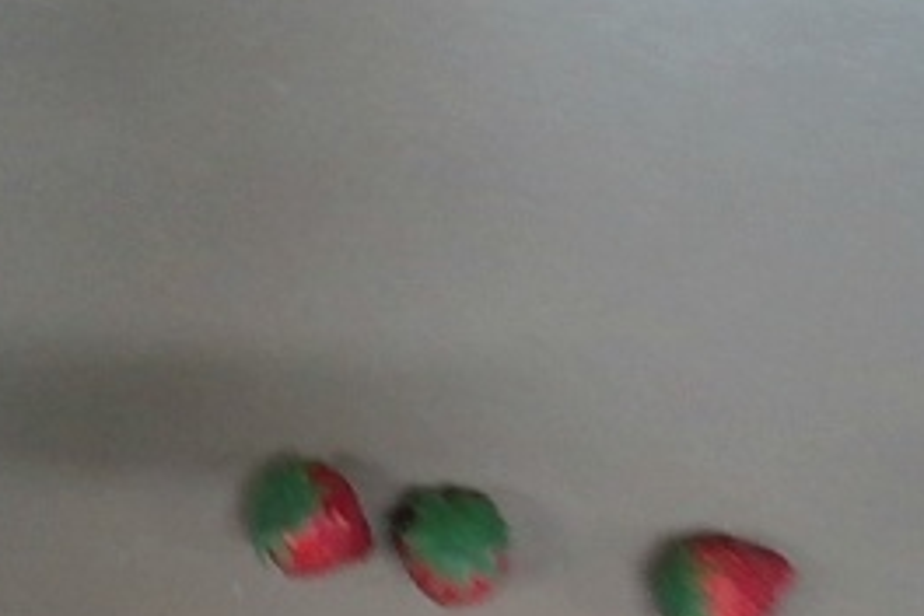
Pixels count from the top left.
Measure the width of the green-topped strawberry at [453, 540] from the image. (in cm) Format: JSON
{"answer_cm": 3.1}
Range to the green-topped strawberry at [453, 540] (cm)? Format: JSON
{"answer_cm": 37.3}
